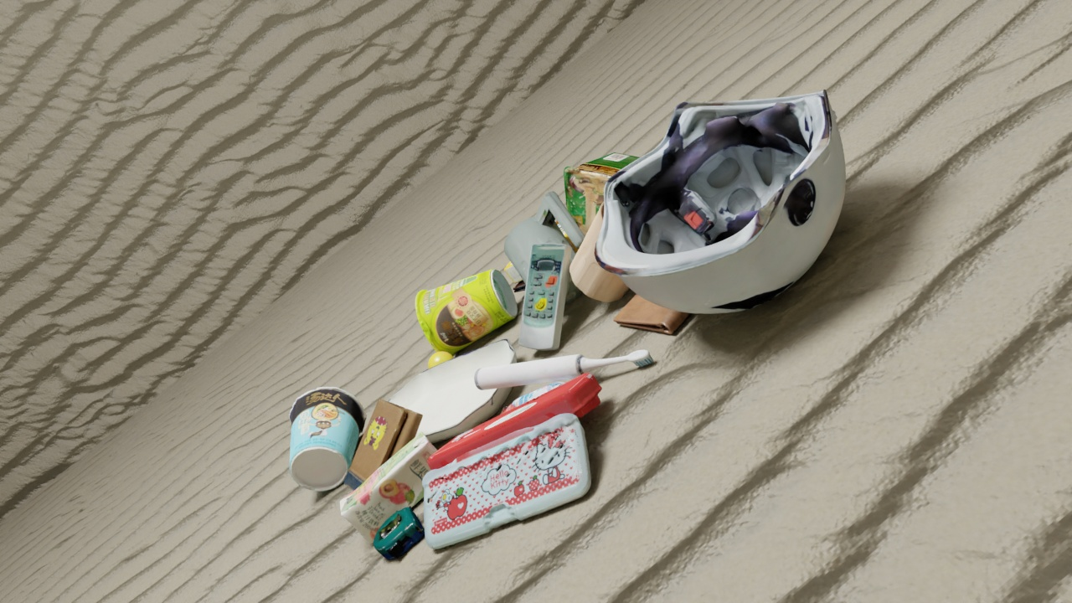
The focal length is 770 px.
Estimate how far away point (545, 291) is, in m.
0.958
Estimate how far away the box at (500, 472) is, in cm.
75.9
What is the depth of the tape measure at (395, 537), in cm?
81.1
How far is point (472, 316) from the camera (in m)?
1.084
